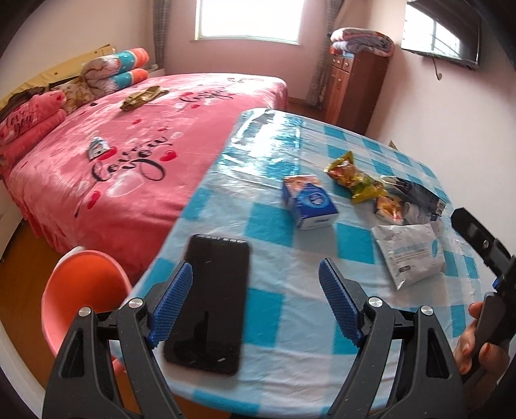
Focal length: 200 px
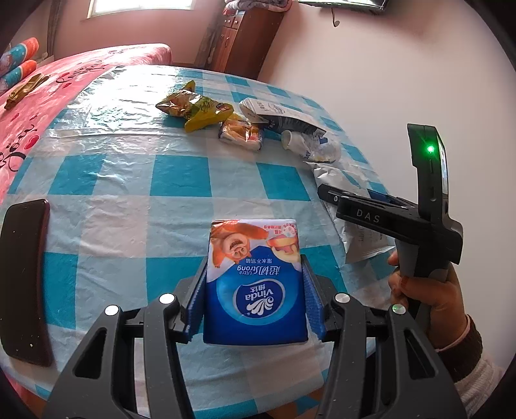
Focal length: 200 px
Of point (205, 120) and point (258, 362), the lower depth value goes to point (258, 362).
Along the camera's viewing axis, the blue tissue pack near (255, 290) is 9.0 cm out.
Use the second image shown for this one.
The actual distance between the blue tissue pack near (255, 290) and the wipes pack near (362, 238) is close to 15.2 cm.
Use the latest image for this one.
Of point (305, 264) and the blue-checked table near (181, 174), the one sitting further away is the blue-checked table near (181, 174).
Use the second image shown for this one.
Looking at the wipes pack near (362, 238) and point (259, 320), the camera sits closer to point (259, 320).
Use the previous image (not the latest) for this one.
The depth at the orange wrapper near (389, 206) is 26.7 cm.
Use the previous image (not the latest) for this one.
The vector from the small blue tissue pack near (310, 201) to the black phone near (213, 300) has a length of 15.4 cm.
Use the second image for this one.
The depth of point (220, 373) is 9.3 cm.
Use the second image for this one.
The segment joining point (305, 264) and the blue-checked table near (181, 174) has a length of 14.0 cm.
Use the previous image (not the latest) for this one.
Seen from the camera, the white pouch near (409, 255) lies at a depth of 19.8 cm.
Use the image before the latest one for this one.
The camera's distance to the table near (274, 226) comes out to 23.5 cm.
